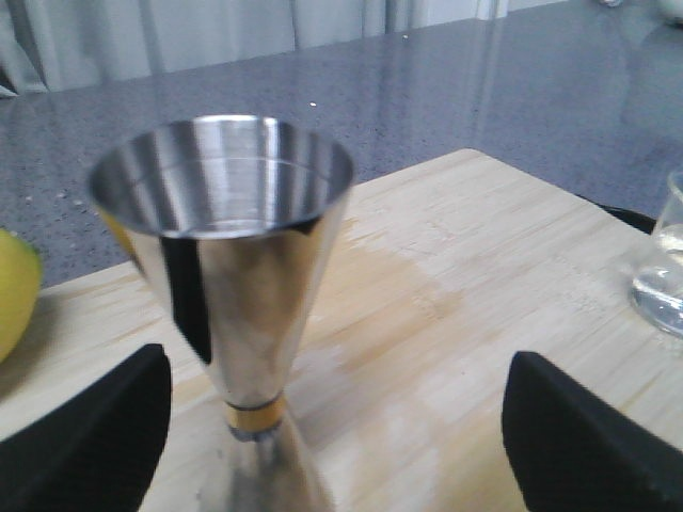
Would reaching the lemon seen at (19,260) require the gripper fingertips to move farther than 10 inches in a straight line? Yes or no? No
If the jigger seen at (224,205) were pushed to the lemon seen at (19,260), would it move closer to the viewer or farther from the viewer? Farther
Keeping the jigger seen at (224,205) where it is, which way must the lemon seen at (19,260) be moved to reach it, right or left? Right
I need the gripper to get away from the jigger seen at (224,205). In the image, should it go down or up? Down
